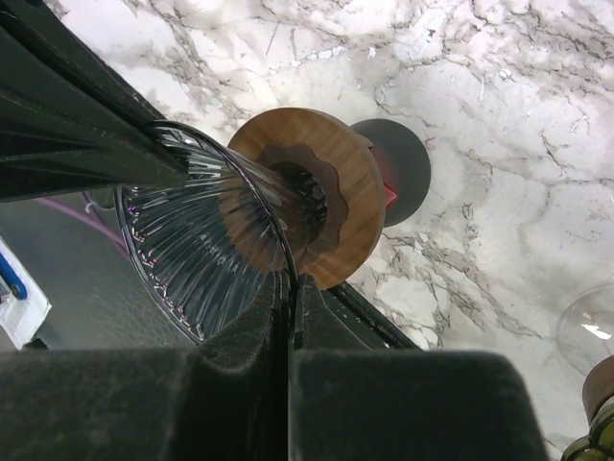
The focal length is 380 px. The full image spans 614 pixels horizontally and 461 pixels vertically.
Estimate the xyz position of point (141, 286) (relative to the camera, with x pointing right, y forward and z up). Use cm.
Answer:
(-23.1, 51.3, -7.3)

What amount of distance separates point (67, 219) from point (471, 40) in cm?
57.4

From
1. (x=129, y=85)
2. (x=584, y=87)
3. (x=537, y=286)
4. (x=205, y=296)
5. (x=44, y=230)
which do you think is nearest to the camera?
(x=205, y=296)

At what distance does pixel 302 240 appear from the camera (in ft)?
0.645

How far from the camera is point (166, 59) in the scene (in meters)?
0.403

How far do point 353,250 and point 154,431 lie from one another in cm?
16.7

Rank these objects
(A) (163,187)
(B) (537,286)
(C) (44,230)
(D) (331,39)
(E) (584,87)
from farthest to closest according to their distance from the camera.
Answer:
(C) (44,230) → (D) (331,39) → (B) (537,286) → (E) (584,87) → (A) (163,187)

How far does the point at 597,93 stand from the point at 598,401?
190 mm

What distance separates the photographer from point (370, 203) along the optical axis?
18.2 cm

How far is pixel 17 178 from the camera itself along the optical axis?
0.463 ft

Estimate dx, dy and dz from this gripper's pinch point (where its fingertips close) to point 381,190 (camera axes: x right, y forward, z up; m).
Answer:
(0.040, 0.033, 0.040)

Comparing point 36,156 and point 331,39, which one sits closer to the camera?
point 36,156

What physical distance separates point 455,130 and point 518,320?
0.160 meters

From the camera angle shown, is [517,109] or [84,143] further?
[517,109]

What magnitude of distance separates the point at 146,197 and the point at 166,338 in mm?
388

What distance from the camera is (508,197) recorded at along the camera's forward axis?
28.2 centimetres

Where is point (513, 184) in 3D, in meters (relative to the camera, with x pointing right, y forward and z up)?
(0.152, 0.279, 0.036)

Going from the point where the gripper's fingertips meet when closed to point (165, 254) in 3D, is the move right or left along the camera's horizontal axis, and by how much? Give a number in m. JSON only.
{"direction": "left", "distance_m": 0.067}

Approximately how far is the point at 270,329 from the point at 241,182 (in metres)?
0.100

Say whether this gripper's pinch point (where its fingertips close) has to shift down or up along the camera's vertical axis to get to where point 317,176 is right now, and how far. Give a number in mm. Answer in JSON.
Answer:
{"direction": "up", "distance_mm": 48}

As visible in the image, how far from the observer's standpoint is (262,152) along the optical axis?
0.667 ft

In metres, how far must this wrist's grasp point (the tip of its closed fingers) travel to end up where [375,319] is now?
0.233

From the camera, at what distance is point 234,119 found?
381 millimetres

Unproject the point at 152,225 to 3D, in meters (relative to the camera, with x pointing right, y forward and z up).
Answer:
(-0.079, 0.188, 0.004)

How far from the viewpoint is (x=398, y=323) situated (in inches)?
13.79

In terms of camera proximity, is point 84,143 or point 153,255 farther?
point 153,255

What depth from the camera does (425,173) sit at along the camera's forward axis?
0.996 feet
